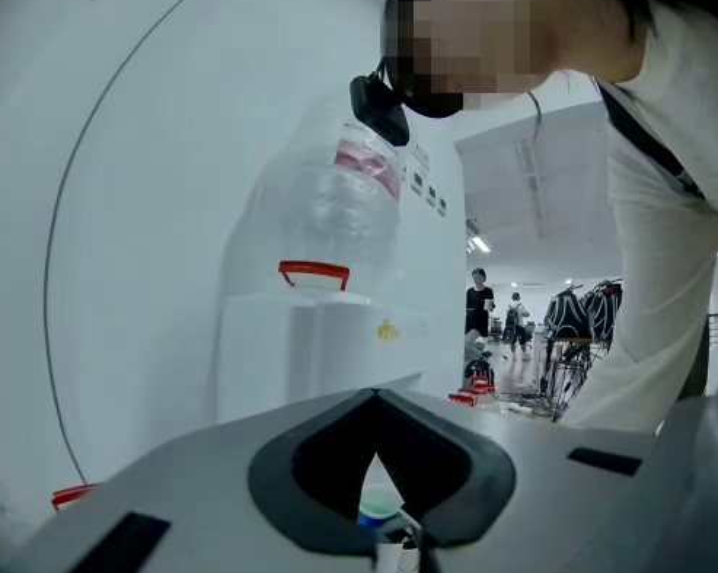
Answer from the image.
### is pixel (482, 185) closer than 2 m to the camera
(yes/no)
No.

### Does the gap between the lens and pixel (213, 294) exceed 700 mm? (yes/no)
No.

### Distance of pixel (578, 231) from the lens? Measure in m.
Around 3.203 m.

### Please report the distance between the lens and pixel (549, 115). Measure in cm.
Depth: 100.4 cm.

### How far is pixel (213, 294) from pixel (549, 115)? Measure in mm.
Looks like 2188 mm.

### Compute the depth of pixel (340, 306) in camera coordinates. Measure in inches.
Estimated at 9.5 in.

